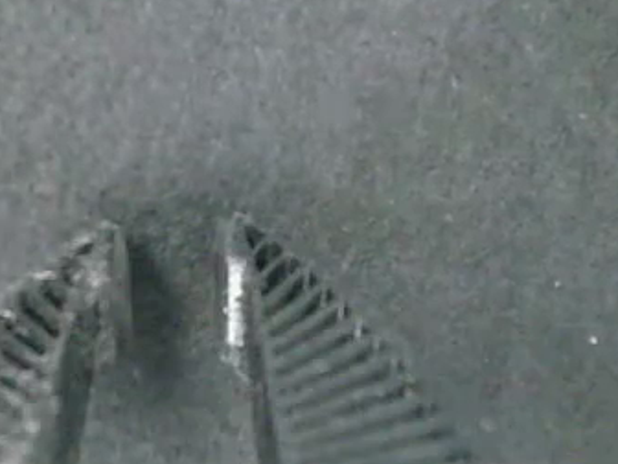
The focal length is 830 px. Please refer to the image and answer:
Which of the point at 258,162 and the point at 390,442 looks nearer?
the point at 390,442

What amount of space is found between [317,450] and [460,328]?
0.183ft

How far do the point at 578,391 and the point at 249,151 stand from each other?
0.067 metres

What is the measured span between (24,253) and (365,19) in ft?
0.204

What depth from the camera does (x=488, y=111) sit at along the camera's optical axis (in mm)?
134

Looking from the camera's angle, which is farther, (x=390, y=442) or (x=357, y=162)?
(x=357, y=162)

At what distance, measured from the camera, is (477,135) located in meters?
0.134

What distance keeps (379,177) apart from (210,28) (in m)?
0.035

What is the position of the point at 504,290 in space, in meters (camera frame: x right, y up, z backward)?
(0.031, -0.009, -0.140)

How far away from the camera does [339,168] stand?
130 mm

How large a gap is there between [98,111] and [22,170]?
1.4 cm

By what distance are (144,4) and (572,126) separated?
7.0 centimetres

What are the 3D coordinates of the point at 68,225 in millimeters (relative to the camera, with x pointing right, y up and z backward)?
(-36, 1, -121)

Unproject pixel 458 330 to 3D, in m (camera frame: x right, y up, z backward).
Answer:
(0.023, -0.015, -0.139)

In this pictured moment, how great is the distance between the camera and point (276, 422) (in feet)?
0.300

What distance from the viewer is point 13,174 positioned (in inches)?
4.66

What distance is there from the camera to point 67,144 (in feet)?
0.391

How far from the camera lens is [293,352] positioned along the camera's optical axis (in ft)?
0.329

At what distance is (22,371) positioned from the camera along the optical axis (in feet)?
0.303

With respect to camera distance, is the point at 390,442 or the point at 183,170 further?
the point at 183,170

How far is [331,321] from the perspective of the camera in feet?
0.349
